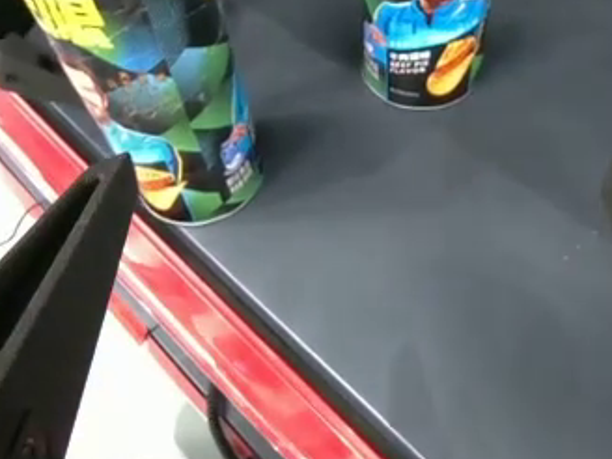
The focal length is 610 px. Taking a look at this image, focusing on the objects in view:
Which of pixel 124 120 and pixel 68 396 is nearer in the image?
pixel 68 396

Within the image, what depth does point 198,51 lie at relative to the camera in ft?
0.678

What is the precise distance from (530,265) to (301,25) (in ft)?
0.660

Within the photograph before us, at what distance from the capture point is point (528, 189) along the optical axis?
0.948 ft

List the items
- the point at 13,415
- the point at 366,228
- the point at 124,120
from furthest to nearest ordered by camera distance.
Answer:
1. the point at 366,228
2. the point at 124,120
3. the point at 13,415

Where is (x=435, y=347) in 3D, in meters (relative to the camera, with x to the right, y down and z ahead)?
(0.053, 0.048, 0.252)

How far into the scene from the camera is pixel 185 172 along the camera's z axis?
0.254 metres

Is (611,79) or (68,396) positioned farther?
(611,79)

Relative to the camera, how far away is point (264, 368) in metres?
0.264

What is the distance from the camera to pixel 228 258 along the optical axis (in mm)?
282

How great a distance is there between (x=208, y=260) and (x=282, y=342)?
0.172 ft

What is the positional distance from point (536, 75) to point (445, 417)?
0.639 ft

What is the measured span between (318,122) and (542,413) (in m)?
0.176

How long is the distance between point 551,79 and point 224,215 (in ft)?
0.624

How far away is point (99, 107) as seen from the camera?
0.728 feet

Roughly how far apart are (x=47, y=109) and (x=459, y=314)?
26.2 centimetres

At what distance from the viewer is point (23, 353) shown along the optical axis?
7.8cm

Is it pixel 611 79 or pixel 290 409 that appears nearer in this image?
pixel 290 409

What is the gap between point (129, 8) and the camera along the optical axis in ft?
0.586

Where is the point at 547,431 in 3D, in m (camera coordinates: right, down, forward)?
(0.091, 0.076, 0.231)

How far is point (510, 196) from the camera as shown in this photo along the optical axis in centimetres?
28.8

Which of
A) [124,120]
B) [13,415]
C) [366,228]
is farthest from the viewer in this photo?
[366,228]

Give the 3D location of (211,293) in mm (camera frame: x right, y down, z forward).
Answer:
(-42, 29, 281)
